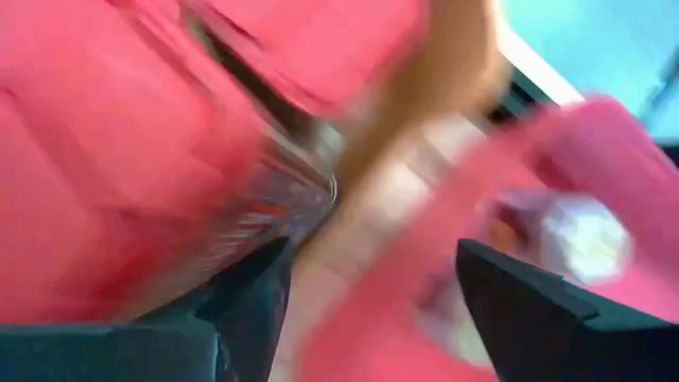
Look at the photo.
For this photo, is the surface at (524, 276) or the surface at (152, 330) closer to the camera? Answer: The surface at (152, 330), it seems.
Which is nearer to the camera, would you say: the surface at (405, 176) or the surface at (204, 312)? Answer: The surface at (204, 312) is closest.
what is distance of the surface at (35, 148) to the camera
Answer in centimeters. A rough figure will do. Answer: I'd estimate 8 cm.
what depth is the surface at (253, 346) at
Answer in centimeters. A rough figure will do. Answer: The depth is 7 cm.
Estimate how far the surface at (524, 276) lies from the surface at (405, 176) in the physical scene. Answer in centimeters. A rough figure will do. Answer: The distance is about 11 cm.
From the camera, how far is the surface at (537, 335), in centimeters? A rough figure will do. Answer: I'd say 7 cm.
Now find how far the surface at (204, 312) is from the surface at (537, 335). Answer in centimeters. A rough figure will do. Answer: About 7 cm.
